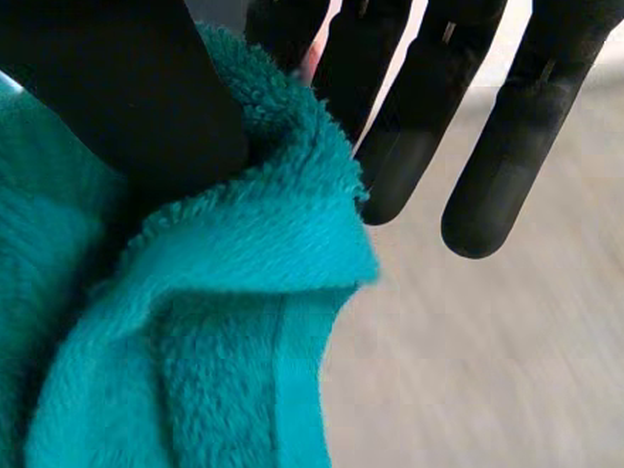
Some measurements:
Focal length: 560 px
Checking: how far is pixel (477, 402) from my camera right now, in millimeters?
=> 598 mm
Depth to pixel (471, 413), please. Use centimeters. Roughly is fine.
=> 59 cm
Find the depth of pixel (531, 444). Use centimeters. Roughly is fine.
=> 56 cm
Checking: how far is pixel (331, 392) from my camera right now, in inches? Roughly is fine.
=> 25 in
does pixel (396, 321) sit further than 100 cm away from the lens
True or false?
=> False
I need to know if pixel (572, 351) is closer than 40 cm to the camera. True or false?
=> False
